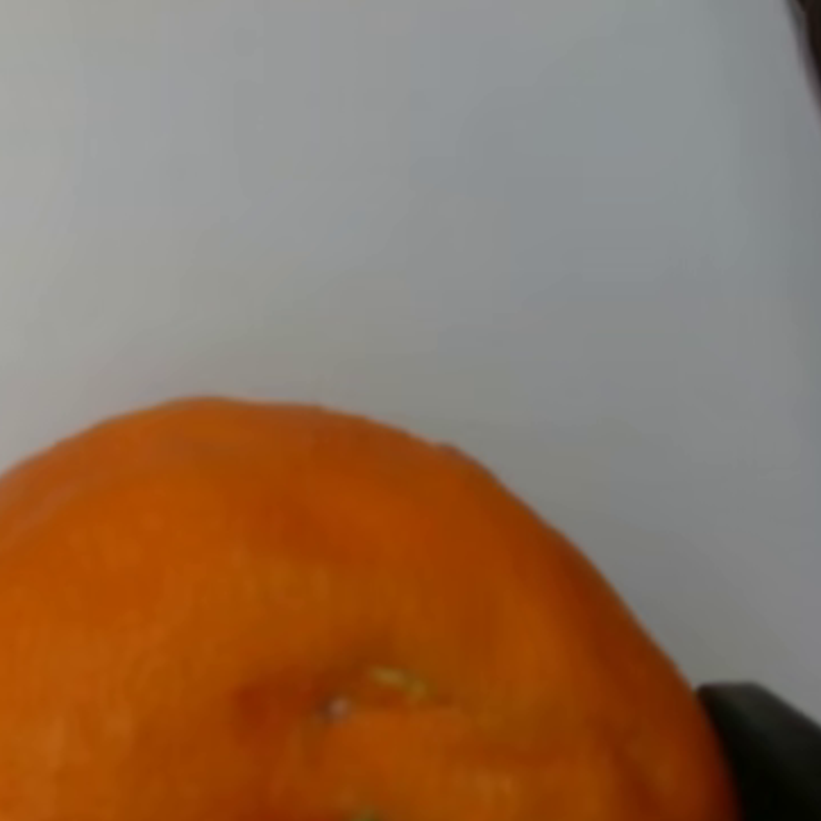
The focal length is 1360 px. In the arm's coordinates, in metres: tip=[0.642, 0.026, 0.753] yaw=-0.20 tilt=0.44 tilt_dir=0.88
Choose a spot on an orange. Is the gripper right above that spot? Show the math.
Orange: pixel (266, 683)
Where the gripper would land: (269, 771)
Error right in the picture: about -0.007 m
Error up in the picture: about 0.012 m
Picture right, in the arm's axes = (cos(yaw), sin(yaw)) = (cos(-0.20), sin(-0.20)) = (0.980, -0.199)
Picture up, in the arm's axes = (-sin(yaw), cos(yaw)) = (0.199, 0.980)
Move = error right * picture right + error up * picture up = -0.007 * (0.980, -0.199) + 0.012 * (0.199, 0.980) = (-0.004, 0.013) m
New position = tip + move = (0.642, 0.026) + (-0.004, 0.013) = (0.638, 0.039) m
Distance to move = sqrt((-0.004)^2 + 0.013^2) = 0.014 m
Lined up (within 0.02 m)? 0.014 < 0.02, so yes
